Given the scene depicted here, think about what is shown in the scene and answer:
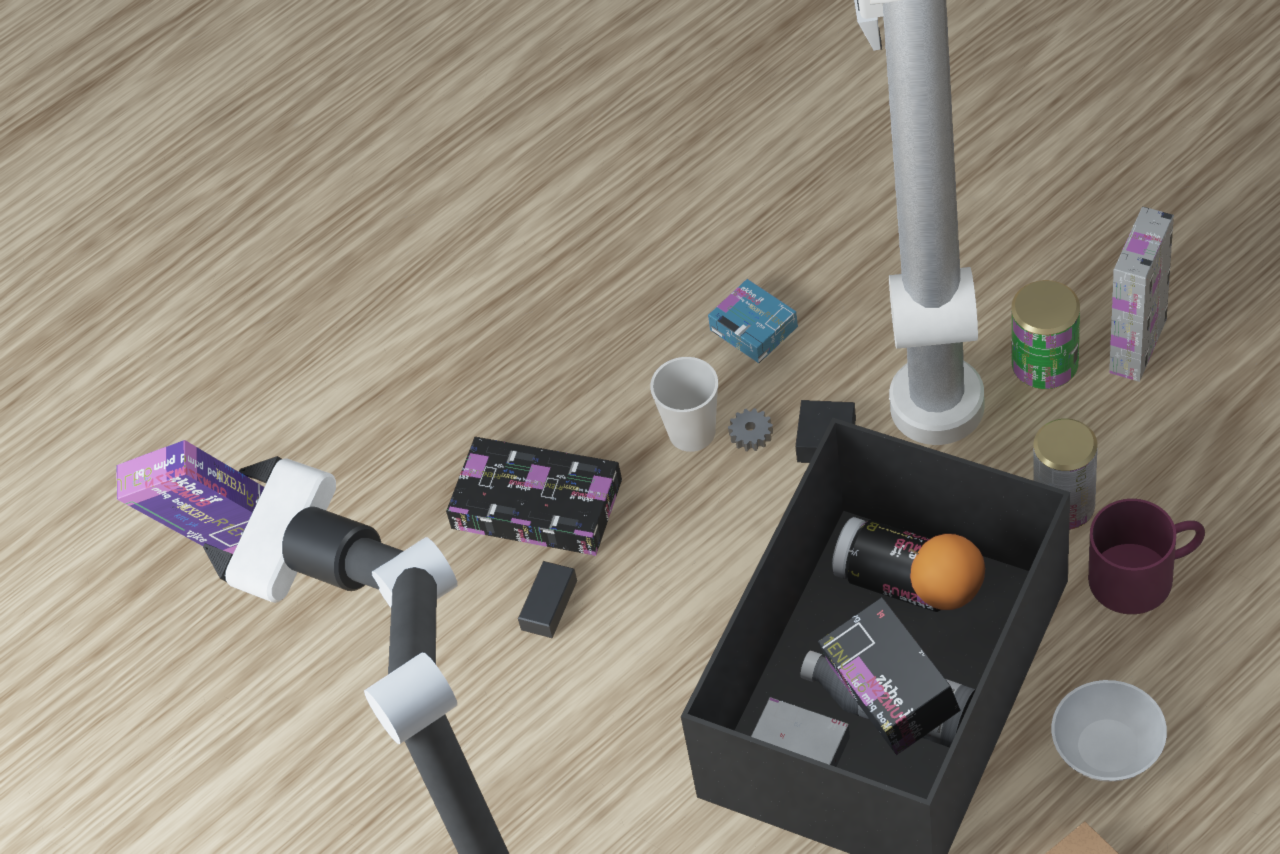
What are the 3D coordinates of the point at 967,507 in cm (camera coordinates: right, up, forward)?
(34.2, -8.4, 295.3)

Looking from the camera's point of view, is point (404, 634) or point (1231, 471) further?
point (1231, 471)

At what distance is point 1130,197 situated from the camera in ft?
10.752

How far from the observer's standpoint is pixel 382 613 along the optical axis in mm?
3063

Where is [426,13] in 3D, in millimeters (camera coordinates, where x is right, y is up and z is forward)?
(-269, 522, 3571)

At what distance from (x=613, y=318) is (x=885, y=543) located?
0.485 m

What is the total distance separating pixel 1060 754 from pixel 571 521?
0.589m

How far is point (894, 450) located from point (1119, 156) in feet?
1.956

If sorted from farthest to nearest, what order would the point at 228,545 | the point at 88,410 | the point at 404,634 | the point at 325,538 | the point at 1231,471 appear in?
the point at 88,410
the point at 1231,471
the point at 228,545
the point at 325,538
the point at 404,634

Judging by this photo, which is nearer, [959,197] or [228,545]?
[228,545]

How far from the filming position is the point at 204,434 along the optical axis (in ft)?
10.593

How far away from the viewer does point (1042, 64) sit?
134.20 inches

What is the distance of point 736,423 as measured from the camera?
313.8 cm

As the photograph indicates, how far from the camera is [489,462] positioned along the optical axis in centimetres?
311.7

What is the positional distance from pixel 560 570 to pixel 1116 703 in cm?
60.5

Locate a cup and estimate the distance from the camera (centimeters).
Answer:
[687,401], 315.0 centimeters

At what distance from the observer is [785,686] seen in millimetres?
2953

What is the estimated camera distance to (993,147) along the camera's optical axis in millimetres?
3343

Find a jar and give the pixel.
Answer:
(878, 559)
